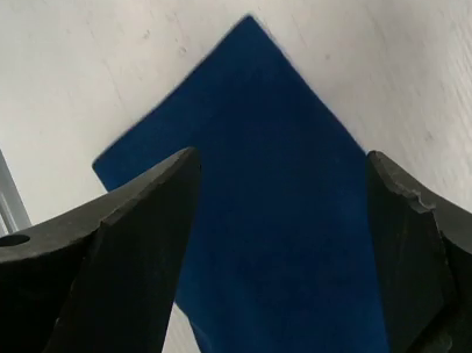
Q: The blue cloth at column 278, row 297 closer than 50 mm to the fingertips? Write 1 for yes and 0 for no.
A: 0
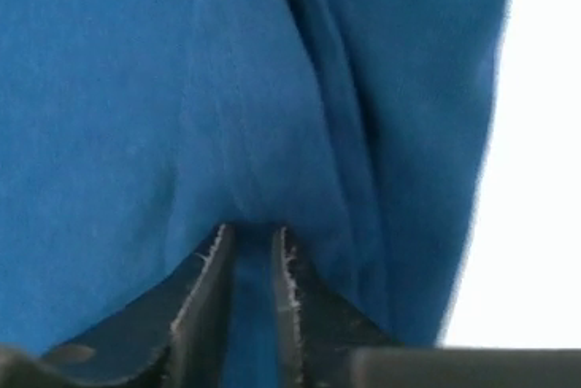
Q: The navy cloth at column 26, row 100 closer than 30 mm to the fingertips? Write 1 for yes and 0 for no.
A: 0
